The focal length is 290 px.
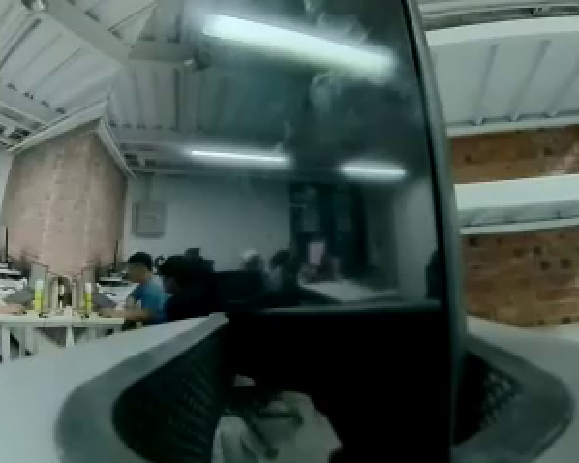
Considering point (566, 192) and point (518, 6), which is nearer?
point (566, 192)

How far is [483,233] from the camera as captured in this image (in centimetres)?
103.0

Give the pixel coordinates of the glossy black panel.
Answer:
(314, 119)

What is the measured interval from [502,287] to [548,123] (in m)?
0.704

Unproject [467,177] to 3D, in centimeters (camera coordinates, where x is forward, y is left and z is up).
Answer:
(106.6, -73.8, 20.2)

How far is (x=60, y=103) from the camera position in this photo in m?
2.888

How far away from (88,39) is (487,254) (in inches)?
107.92

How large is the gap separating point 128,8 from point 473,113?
224.0 centimetres

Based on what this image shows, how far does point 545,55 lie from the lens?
54.4 centimetres

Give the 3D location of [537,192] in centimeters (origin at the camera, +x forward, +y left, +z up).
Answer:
(46.3, -49.0, 5.6)

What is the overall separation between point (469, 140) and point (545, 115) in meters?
0.341

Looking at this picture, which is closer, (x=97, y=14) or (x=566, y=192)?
(x=566, y=192)

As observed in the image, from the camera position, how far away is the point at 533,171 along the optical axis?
939mm

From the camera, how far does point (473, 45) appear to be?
0.575m

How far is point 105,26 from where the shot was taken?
1682 millimetres

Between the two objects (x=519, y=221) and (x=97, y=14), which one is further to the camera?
(x=97, y=14)

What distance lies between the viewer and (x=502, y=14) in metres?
0.961

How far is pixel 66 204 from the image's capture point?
242.5 cm
